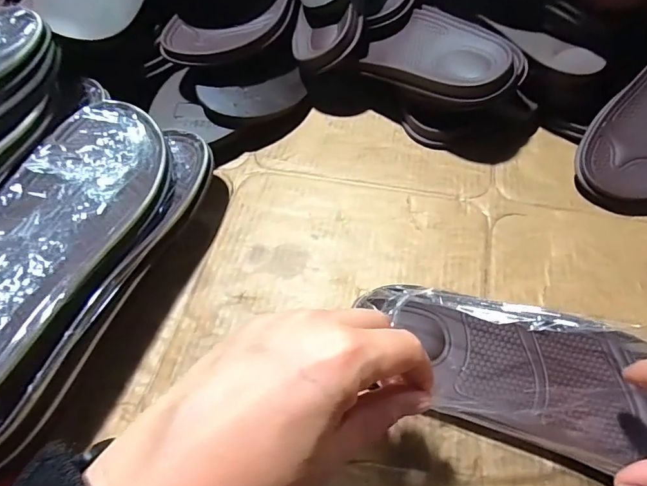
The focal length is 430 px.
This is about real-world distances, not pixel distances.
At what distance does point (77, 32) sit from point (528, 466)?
52.2cm

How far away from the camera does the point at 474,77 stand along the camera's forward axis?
1.219 ft

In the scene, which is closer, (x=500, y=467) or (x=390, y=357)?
(x=390, y=357)

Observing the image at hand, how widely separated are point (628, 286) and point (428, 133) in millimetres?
224

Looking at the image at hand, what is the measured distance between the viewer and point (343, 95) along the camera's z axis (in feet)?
1.48

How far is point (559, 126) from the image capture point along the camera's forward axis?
1.341 ft

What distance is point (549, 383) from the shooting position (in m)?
0.29

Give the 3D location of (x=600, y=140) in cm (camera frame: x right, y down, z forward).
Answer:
(26.0, -9.6, 36.2)

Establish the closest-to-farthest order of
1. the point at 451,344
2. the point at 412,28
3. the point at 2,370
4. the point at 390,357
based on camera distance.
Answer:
1. the point at 390,357
2. the point at 2,370
3. the point at 451,344
4. the point at 412,28

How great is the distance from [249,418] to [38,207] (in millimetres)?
262

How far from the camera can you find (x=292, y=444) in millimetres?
164

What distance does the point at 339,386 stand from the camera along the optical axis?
166mm

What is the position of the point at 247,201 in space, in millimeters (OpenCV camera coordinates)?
(-67, -40, 408)

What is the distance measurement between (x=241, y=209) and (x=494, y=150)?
25.2 centimetres

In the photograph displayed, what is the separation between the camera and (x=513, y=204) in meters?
0.37

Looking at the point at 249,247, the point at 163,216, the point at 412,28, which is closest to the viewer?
the point at 163,216

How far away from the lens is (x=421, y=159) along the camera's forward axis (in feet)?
1.35

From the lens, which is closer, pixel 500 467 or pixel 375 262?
pixel 500 467

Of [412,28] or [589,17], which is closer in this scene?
[589,17]

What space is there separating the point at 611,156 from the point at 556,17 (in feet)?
0.48

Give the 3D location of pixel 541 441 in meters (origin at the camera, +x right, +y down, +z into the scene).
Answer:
(0.145, 0.131, 0.272)

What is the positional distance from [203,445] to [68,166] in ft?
0.93

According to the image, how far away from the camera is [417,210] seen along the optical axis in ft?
1.25
